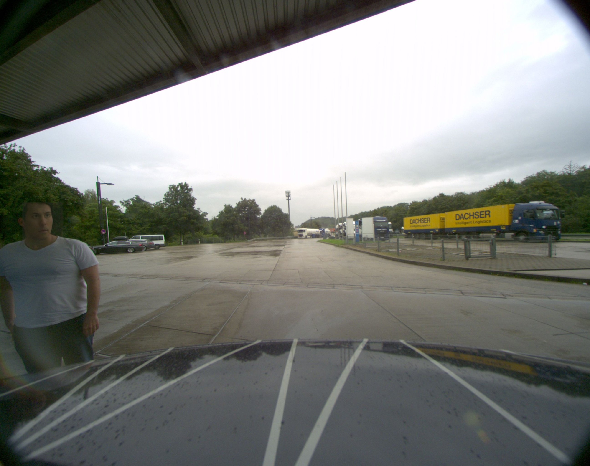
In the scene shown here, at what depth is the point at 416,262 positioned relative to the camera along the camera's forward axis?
9596 mm

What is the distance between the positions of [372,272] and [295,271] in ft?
10.5

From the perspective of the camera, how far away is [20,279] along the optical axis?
1.47m

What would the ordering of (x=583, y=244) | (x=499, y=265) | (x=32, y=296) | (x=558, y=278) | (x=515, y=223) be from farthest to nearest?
(x=515, y=223)
(x=583, y=244)
(x=499, y=265)
(x=558, y=278)
(x=32, y=296)

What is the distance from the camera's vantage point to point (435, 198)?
54459 mm

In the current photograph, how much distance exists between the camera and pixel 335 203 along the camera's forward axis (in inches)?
1440

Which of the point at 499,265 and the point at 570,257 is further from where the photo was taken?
the point at 570,257

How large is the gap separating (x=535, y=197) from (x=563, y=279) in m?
43.6

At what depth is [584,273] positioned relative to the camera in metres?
6.34

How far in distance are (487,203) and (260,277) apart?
4936 centimetres

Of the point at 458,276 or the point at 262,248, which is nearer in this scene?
the point at 458,276

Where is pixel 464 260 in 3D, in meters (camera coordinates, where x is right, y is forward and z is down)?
(7.46, 9.20, 1.13)

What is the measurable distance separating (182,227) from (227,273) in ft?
127

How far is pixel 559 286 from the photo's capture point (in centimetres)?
551

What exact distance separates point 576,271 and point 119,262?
22.9 meters

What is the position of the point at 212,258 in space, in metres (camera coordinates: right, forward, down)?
(-6.24, 15.45, 1.69)

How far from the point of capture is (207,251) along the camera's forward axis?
23.1 metres

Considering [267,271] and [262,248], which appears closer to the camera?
[267,271]

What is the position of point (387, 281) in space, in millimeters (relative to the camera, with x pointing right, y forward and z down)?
(2960, 6735, 1485)

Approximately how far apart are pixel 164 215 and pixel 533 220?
2064 inches

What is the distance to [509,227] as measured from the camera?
70.9 ft

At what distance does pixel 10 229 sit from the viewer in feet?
4.65

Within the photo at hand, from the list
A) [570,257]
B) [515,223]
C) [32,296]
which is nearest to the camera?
[32,296]
